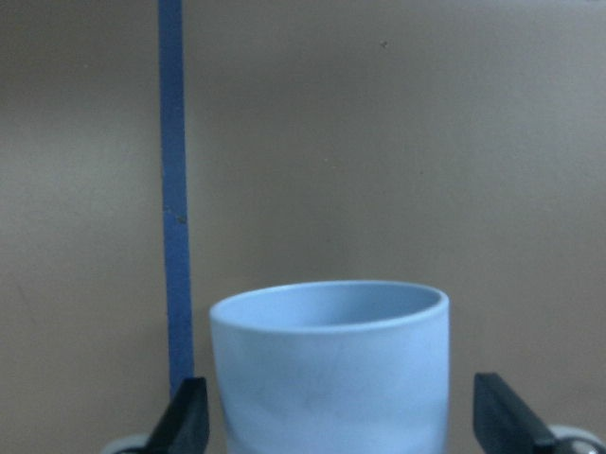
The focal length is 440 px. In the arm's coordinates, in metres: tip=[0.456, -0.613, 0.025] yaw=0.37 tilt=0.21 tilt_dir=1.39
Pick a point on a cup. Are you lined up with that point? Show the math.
Cup: at (333, 368)
Going straight down, the gripper lands at: (337, 386)
Error right in the image ≈ -0.006 m
Error up in the image ≈ 0.013 m
Image right, in the arm's axes = (cos(yaw), sin(yaw)) = (cos(0.37), sin(0.37)) = (0.932, 0.362)
Image up, in the arm's axes = (-sin(yaw), cos(yaw)) = (-0.362, 0.932)
Move = error right · image right + error up · image up = -0.006 · (0.932, 0.362) + 0.013 · (-0.362, 0.932) = (-0.010, 0.010) m
Goal = tip + move = (0.456, -0.613) + (-0.010, 0.010) = (0.446, -0.603) m
Distance to move = √((-0.010)² + 0.010²) = 0.014 m
Lined up (within 0.02 m)? 0.014 < 0.02, so yes
